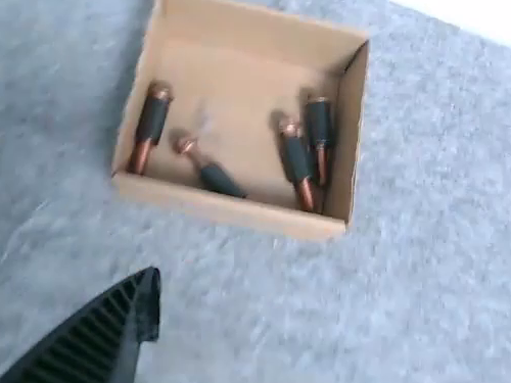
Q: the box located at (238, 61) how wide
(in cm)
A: roughly 15.9 centimeters
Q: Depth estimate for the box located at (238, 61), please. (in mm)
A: Close to 376 millimeters.
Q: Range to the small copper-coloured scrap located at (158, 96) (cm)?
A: Around 34.1 centimeters.
